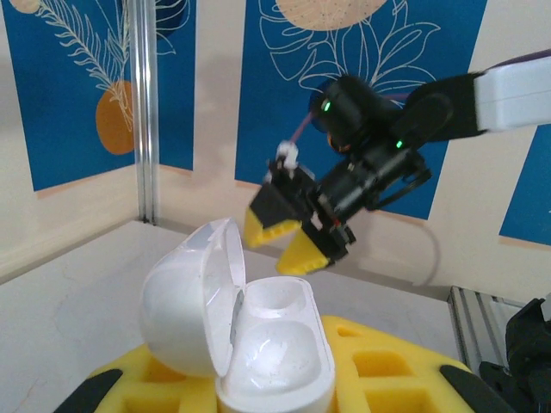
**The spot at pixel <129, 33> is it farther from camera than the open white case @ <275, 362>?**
yep

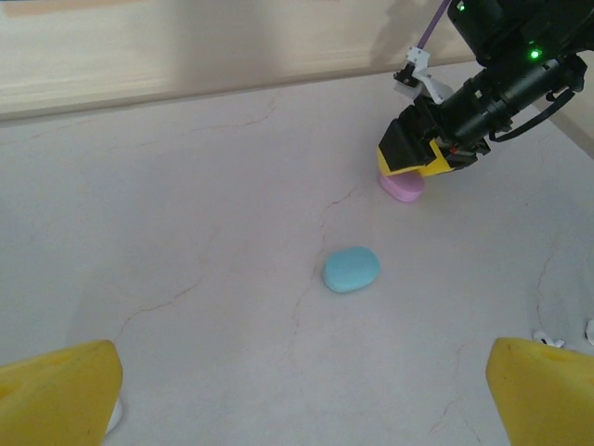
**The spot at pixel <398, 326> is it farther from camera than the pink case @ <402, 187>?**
nope

